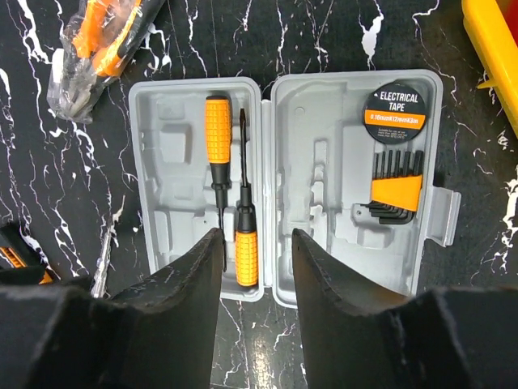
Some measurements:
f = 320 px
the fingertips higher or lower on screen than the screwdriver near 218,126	lower
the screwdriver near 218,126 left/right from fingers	3.3 cm left
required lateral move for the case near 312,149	right
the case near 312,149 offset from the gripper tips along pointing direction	11.8 cm
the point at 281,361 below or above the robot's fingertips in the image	below
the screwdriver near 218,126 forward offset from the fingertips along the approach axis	13.3 cm
